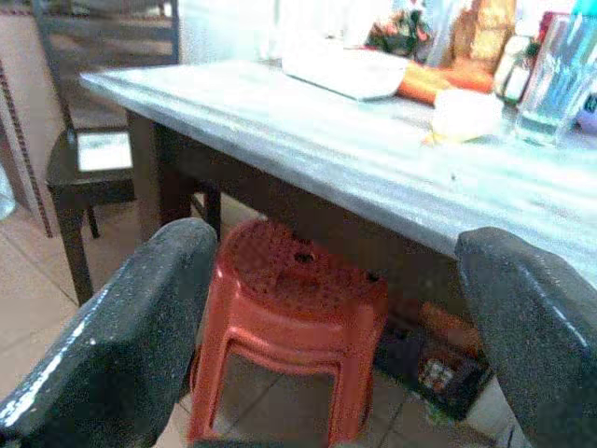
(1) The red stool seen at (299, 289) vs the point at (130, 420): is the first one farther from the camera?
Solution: yes
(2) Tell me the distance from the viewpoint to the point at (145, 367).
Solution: approx. 6.2 cm
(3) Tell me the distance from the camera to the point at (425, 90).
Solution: approx. 60.4 cm
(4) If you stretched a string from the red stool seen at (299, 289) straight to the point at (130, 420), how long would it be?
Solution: approx. 53.0 cm
